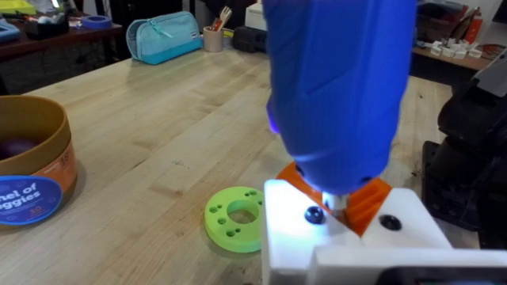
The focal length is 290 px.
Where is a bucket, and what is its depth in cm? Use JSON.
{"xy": [32, 171], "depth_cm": 28.5}
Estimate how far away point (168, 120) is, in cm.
52.5
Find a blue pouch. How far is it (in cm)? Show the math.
Pixel: (165, 36)
Edges: (159, 16), (168, 59)
Size in pixels = √((168 - 159)² + (59 - 16)²) = 44 px
Physical size ≈ 11.2 cm
Depth = focal length · physical size / size in pixels = 290 · 11.2 / 44 = 73.8 cm
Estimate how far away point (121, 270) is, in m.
0.29
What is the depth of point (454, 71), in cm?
155.7
